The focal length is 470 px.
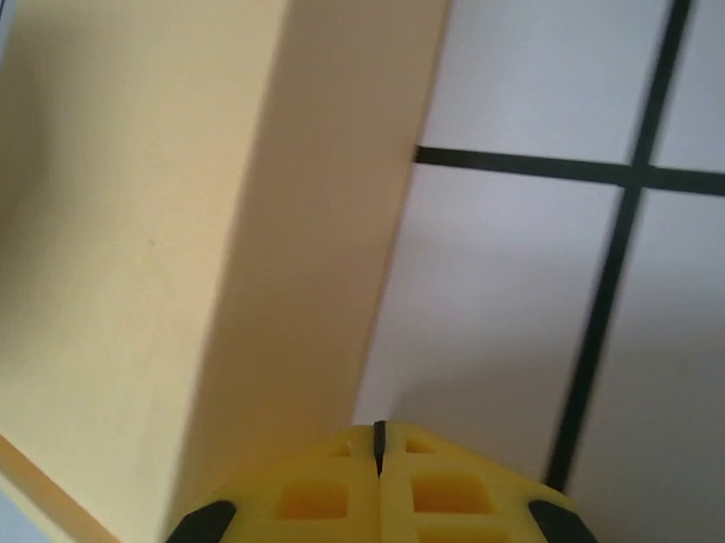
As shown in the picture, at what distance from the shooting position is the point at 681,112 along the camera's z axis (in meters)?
0.079

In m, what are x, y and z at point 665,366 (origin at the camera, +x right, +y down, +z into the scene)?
(0.049, 0.015, 0.074)

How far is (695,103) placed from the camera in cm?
7.8

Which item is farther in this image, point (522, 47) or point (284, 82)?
point (522, 47)

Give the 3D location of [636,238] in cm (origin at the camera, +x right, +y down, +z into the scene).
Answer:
(4.7, -0.6, 7.9)

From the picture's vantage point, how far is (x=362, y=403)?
102 millimetres

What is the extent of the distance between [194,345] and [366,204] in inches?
1.68

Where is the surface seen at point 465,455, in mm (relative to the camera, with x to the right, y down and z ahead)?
(17, 30, 75)

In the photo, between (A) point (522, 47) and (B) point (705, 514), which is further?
(A) point (522, 47)

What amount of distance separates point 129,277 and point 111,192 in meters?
0.019

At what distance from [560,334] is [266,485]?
2.18 inches

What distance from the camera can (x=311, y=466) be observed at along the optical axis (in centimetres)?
7.2

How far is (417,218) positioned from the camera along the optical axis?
0.334 feet

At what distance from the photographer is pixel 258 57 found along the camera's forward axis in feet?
0.239

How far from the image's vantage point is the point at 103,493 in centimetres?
7.9

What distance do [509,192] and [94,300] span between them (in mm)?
82

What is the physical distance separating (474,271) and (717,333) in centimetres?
4.1

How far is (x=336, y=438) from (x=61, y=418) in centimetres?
5.3

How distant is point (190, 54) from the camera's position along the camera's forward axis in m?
0.083

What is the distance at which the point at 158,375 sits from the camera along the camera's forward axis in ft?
0.247
